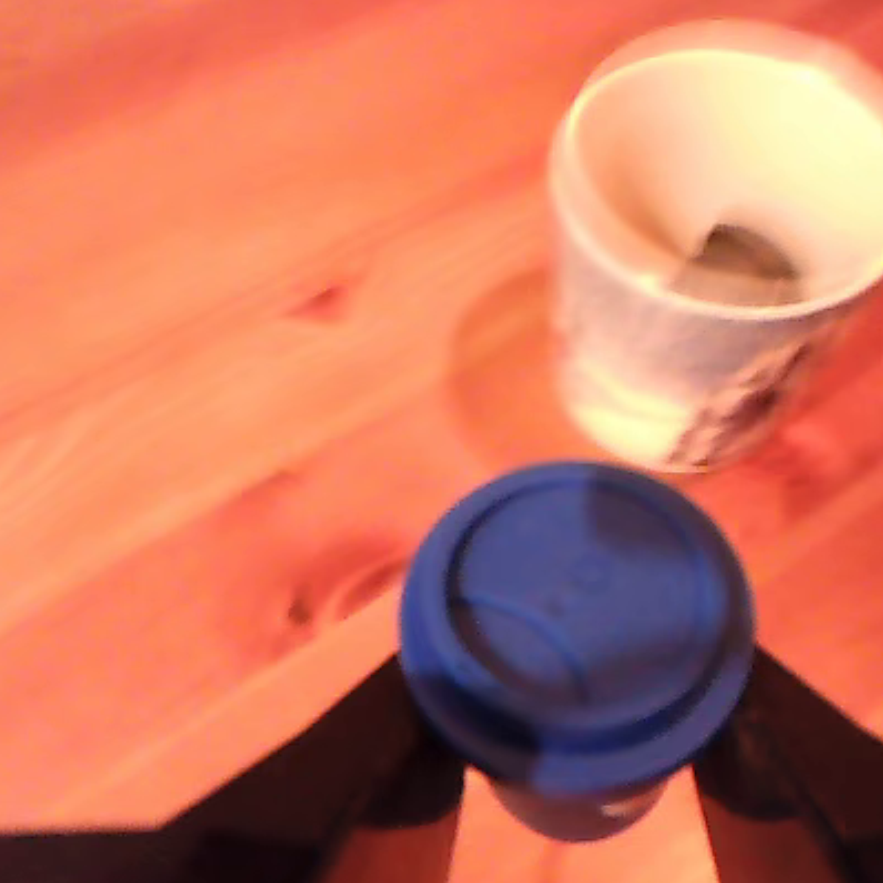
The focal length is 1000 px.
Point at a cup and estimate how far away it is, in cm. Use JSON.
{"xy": [715, 132], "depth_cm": 26.5}
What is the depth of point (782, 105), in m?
0.255
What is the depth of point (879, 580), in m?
0.267
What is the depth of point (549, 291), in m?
0.309
